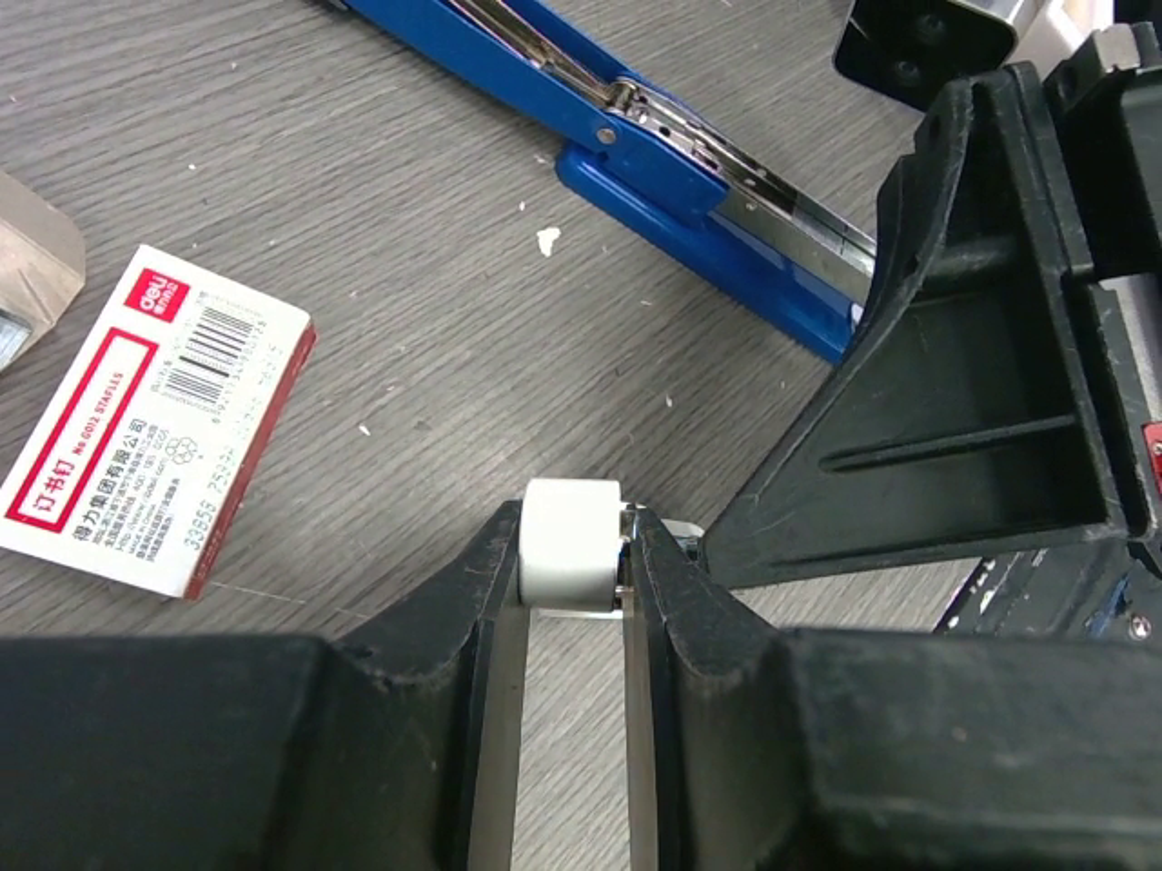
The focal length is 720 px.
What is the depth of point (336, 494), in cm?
17.6
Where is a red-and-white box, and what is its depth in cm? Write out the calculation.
Position in the image: (128, 481)
Edge pixels: (86, 571), (219, 276)
Apparent size = sqrt((219 - 86)^2 + (571 - 276)^2) = 324 px
Physical size ≈ 6.7 cm
Distance from the camera = focal length * physical size / apparent size = 720 * 6.7 / 324 = 14.9 cm
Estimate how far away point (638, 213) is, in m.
0.229
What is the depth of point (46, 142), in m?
0.164
